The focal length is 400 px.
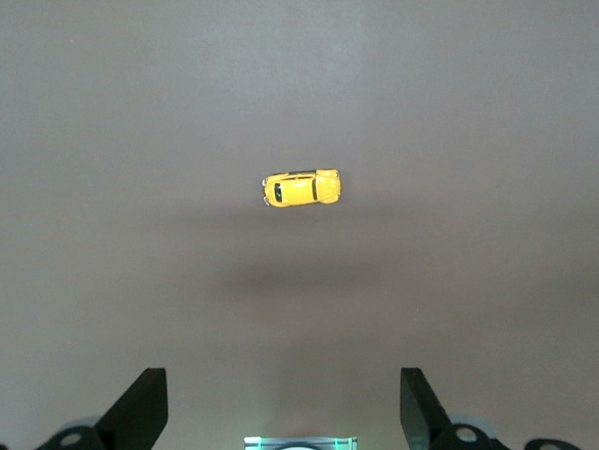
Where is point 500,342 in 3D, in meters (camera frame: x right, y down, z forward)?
(0.329, 0.192, 0.636)

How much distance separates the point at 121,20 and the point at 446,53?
42.6 centimetres

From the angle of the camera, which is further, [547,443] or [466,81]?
[466,81]

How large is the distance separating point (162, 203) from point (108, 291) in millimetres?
169

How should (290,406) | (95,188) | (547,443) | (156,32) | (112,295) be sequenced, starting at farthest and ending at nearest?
1. (290,406)
2. (112,295)
3. (95,188)
4. (156,32)
5. (547,443)

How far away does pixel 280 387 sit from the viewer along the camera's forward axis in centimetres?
65.9

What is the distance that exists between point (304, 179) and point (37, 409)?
59.5cm

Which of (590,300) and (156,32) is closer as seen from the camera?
(156,32)

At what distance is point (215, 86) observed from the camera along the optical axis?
53.2 centimetres

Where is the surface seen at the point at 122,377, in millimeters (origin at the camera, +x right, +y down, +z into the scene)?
(-291, 251, 654)

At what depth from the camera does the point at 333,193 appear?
0.548 meters

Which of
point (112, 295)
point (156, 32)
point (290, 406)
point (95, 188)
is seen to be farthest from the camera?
point (290, 406)

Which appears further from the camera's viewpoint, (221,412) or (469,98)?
(221,412)

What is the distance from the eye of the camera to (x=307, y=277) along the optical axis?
1.989 feet

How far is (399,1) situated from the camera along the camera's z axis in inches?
19.76

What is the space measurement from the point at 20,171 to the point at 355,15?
0.506m

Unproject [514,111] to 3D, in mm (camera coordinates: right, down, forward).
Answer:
(299, -157, 539)

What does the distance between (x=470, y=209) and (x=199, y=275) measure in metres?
0.417

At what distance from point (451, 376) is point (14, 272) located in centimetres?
70.9

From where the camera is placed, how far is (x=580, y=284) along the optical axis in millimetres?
609

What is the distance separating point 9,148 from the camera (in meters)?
0.554

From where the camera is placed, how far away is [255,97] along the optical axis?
21.09 inches

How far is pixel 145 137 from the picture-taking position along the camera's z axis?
1.805 ft
